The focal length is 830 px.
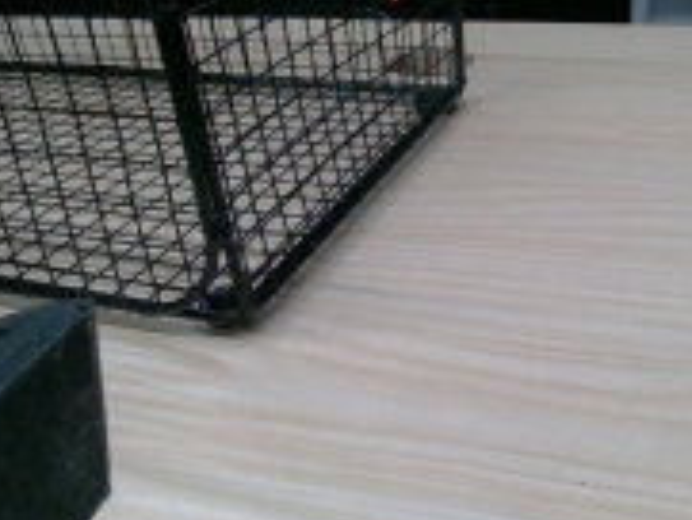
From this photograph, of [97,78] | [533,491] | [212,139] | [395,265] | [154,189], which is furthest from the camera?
[97,78]

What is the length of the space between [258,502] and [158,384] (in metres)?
0.059

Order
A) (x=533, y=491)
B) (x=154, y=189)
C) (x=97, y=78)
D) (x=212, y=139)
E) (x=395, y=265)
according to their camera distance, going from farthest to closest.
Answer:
(x=97, y=78) → (x=154, y=189) → (x=395, y=265) → (x=212, y=139) → (x=533, y=491)

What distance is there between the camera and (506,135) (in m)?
0.368

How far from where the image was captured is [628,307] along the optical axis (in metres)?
0.246

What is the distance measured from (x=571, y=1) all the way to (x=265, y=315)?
1834mm

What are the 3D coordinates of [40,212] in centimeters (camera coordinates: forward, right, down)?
(34.5, -12.2, -1.9)

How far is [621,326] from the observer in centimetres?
23.8

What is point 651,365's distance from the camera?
0.222 m

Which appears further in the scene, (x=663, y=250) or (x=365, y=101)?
(x=365, y=101)

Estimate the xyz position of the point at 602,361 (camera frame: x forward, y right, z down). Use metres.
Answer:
(0.226, 0.071, 0.028)

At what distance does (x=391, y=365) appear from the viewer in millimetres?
236

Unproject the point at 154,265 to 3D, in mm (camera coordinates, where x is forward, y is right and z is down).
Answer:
(298, -66, 2)

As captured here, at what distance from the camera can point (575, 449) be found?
0.199 metres

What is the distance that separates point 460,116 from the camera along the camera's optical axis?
39.1 cm

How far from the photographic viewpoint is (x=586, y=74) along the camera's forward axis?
1.394 feet

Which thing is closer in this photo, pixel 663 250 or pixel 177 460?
pixel 177 460

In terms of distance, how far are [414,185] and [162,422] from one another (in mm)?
152

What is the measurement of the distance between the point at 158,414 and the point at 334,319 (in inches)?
2.38

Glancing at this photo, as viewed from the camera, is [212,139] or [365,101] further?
[365,101]

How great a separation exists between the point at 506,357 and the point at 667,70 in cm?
25.3

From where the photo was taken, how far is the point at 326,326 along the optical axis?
256 millimetres

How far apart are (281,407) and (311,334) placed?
33mm
